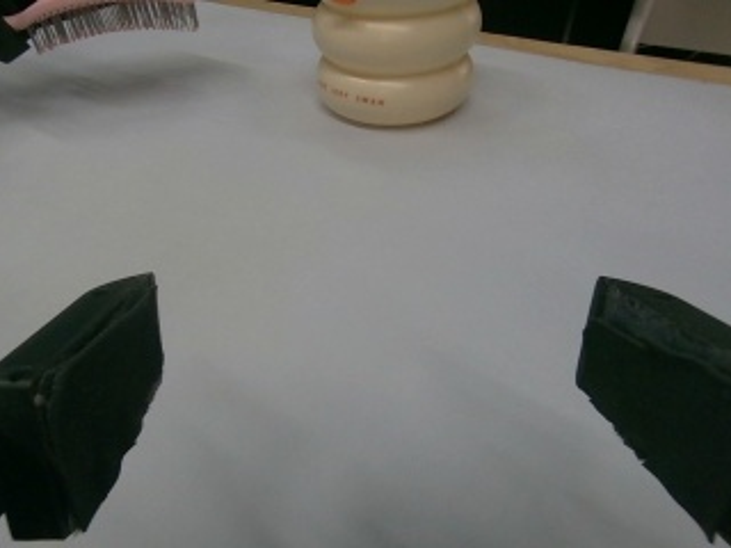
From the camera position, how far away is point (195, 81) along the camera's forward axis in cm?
38.4

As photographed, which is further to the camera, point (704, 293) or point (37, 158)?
point (37, 158)

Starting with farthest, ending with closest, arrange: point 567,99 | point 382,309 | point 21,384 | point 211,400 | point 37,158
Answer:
point 567,99
point 37,158
point 382,309
point 211,400
point 21,384

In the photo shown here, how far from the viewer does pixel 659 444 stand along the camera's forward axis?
7.8 cm

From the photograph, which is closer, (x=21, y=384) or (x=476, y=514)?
(x=21, y=384)

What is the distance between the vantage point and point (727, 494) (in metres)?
0.07

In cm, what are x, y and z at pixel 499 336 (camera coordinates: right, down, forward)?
(4.9, 2.3, 19.1)

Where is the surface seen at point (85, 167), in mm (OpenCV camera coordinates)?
(-170, -65, 286)

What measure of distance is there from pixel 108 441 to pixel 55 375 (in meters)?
0.02

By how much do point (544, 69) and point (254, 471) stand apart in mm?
359

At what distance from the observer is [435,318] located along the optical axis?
197mm

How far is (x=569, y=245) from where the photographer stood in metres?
0.23

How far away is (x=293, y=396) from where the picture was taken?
17.0 cm

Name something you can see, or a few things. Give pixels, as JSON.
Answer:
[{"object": "brush", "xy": [103, 21]}]

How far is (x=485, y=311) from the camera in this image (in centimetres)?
20.0

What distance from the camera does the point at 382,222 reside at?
0.24m

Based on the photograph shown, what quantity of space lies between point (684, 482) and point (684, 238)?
0.627 ft
